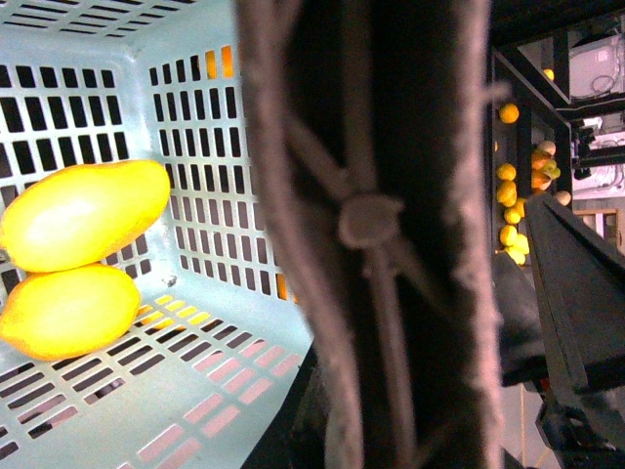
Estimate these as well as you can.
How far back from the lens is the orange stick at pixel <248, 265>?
Not visible
I'd like the distance from the camera to the point at <203, 445>.
8.0 inches
Where in the image do you see a mango, and how far from the camera (in inches)?
<83, 213>, 9.2 inches
